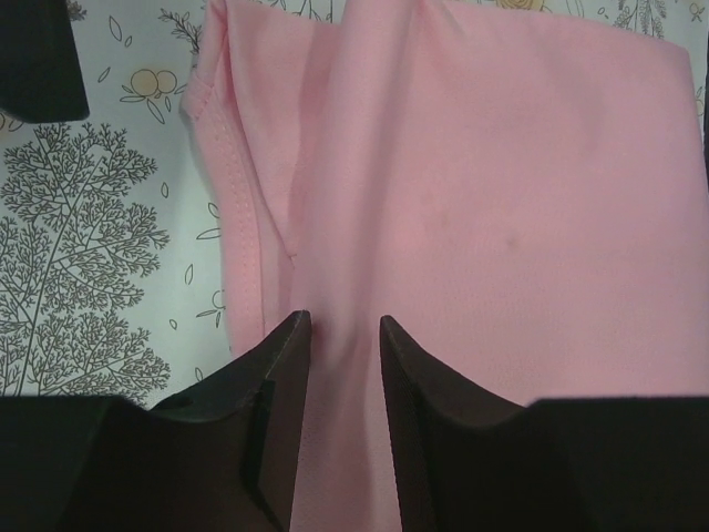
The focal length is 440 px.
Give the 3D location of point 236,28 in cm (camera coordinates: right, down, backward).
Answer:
(-4.2, -9.2, -16.4)

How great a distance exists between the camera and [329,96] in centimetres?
16.5

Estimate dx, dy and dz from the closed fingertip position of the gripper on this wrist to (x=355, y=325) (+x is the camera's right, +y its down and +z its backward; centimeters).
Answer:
(0.5, 0.2, -0.9)

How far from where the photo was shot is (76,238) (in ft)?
0.509

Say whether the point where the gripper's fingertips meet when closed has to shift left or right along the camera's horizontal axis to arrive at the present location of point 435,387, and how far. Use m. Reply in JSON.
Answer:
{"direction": "right", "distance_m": 0.019}

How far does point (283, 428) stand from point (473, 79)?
0.163 metres

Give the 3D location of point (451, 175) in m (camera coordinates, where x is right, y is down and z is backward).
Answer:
(0.043, -0.038, -0.177)

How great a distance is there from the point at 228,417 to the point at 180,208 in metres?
0.122

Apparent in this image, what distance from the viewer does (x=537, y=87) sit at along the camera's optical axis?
0.193m

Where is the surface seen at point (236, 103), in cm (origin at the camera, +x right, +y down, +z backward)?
(-4.2, -6.3, -16.5)

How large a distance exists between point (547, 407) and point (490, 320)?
0.150m

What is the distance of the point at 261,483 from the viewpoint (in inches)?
2.64

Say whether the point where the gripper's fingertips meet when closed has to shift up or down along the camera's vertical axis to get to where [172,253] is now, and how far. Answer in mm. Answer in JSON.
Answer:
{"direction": "up", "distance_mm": 24}

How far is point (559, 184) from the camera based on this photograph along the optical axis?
0.192 m

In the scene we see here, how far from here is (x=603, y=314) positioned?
197mm

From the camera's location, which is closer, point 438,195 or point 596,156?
point 438,195

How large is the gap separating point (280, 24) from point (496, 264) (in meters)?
0.130

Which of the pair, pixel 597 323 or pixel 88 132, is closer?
pixel 88 132

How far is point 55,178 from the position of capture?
0.154 metres

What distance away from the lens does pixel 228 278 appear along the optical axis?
6.59 inches

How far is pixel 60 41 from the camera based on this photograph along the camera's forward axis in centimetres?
7.7

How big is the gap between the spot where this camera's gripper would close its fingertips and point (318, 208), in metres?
0.042

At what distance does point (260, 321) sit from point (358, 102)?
0.090 metres

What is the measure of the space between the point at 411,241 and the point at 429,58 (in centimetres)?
7.8

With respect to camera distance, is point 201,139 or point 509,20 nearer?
point 201,139
